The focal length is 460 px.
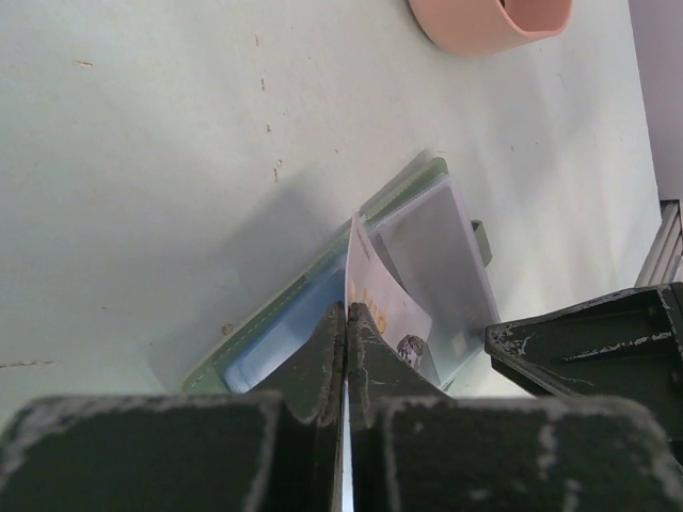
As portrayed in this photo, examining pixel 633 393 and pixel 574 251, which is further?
pixel 574 251

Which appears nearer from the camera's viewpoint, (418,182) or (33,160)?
(33,160)

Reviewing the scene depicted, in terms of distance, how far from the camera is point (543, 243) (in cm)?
31.4

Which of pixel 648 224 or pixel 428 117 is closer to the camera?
pixel 428 117

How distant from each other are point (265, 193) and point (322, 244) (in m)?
0.032

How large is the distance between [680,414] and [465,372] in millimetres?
98

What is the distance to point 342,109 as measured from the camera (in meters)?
0.186

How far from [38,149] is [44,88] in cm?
1.6

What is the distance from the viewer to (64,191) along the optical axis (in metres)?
0.120

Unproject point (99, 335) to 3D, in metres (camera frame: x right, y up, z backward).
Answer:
(-0.066, -0.022, -0.126)

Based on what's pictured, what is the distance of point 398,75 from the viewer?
8.28 inches

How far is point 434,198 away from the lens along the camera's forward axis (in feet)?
0.677

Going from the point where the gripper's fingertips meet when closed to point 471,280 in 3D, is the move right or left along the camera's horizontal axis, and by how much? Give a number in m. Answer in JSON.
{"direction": "right", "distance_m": 0.062}

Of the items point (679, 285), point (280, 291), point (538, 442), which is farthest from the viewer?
point (679, 285)

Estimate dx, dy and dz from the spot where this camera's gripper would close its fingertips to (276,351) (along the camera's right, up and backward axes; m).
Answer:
(-0.024, -0.014, -0.007)

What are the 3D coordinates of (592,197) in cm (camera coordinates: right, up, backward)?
(21.1, 4.9, -37.8)

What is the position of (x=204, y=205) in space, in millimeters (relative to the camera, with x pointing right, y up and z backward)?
(-43, 16, -147)

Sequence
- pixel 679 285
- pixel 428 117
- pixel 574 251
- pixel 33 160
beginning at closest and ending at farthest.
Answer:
pixel 33 160 → pixel 679 285 → pixel 428 117 → pixel 574 251

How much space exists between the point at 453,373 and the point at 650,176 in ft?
1.409

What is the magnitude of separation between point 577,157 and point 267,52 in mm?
289

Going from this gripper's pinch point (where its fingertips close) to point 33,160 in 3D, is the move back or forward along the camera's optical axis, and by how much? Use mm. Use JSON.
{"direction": "back", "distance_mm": 33}

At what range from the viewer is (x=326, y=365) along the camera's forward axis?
0.303ft

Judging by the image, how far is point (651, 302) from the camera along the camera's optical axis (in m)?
0.193

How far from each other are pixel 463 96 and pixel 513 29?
0.051 meters

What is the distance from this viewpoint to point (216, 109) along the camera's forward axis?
0.149 m

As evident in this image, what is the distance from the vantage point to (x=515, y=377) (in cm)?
22.7

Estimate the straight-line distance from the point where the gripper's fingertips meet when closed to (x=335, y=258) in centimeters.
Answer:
3.6
